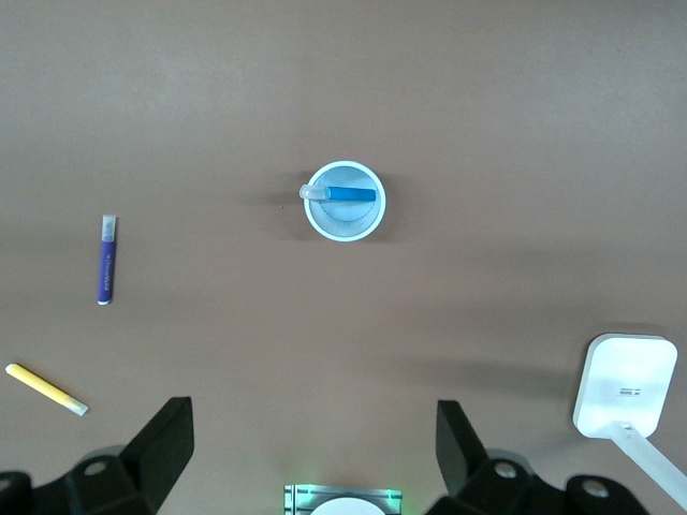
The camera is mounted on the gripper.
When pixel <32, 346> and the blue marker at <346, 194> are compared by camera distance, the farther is pixel <32, 346>.
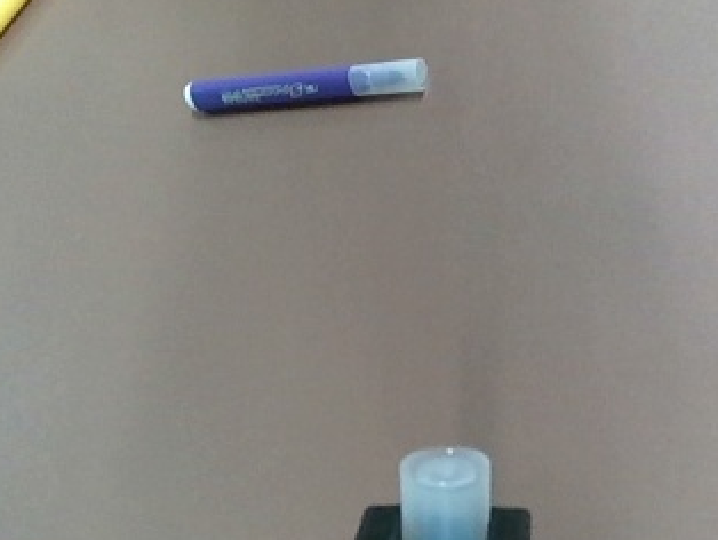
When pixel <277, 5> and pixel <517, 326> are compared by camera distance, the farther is pixel <277, 5>.
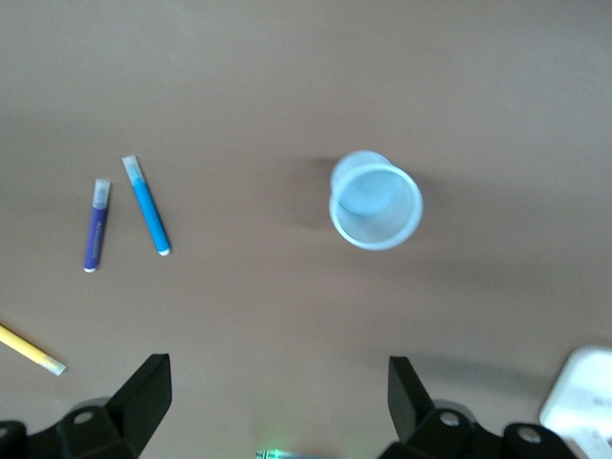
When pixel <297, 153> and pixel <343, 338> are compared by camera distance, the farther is pixel <343, 338>.
